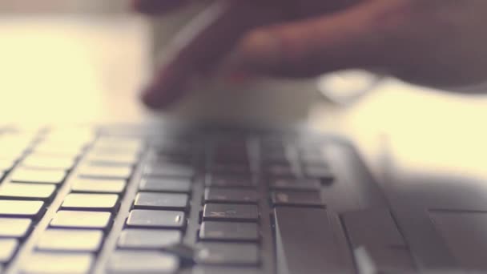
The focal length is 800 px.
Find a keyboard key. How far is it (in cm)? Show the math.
Position in the image: (70, 240)
Edge pixels: (38, 242), (102, 239)
Size in pixels = √((102 - 38)² + (242 - 239)²) = 64 px
True size ≈ 1.5 cm
Depth = focal length · true size / size in pixels = 800 · 1.5 / 64 = 18.8 cm
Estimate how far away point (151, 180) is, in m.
0.23
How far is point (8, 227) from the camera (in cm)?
18.9
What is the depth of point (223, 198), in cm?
21.5
